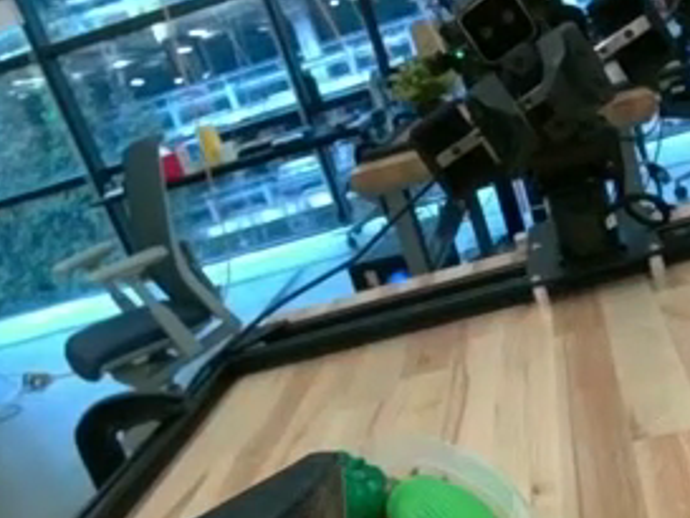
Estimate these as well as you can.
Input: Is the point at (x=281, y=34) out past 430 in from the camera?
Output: No.
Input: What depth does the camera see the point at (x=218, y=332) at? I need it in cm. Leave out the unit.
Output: 315.3
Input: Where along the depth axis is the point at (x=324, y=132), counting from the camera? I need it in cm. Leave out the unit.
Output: 492.8
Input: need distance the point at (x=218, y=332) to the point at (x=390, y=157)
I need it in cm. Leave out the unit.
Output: 123.2
